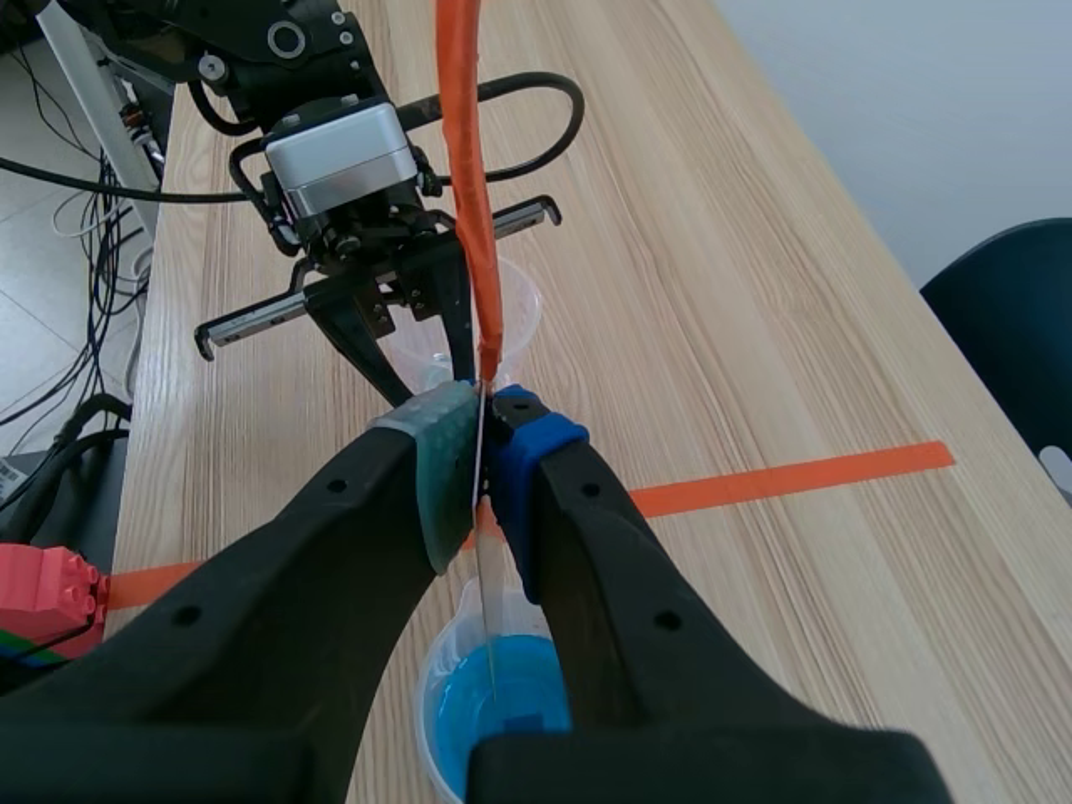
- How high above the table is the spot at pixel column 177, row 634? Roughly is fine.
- It's 31cm up.
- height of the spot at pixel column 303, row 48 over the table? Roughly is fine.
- Its height is 23cm.
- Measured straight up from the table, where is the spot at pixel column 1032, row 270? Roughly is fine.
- Its height is 4cm.
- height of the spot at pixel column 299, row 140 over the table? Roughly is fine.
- It's 22cm up.
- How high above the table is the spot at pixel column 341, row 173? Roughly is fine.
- It's 20cm up.
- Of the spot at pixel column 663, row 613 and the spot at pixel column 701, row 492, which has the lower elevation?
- The spot at pixel column 701, row 492 is lower.
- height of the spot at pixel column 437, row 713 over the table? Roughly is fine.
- Its height is 4cm.
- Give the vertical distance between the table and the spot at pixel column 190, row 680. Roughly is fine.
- Its height is 31cm.
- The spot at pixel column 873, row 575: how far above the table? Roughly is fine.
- It's 0cm up.
